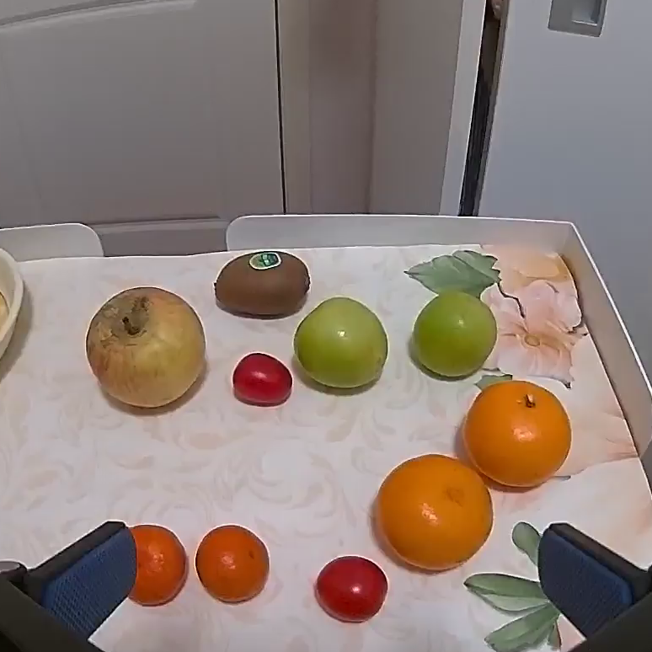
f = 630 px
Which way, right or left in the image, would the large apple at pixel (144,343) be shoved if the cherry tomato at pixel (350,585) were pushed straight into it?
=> Left.
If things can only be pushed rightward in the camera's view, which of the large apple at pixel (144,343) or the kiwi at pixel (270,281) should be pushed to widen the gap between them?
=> The kiwi.
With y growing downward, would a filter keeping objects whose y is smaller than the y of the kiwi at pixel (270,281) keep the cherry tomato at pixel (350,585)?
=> No.
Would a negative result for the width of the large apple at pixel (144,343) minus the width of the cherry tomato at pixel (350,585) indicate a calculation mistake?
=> Yes.
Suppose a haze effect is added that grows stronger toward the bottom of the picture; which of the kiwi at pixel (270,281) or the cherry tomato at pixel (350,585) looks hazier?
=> The cherry tomato.
